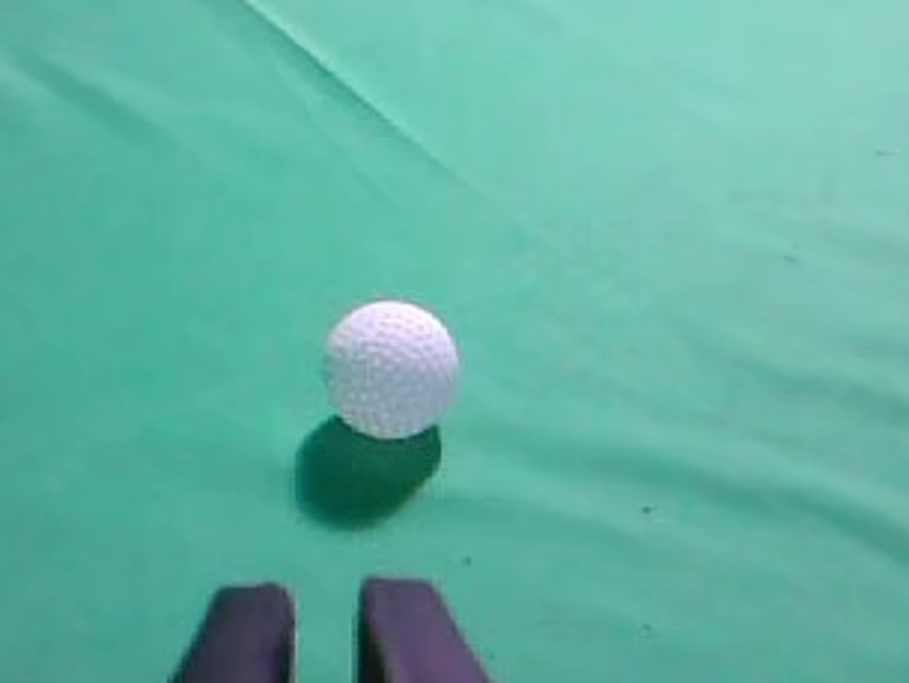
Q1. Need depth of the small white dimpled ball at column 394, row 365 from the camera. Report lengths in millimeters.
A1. Estimated at 407 millimeters.

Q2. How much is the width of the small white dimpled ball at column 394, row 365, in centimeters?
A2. Maybe 3.7 centimeters.

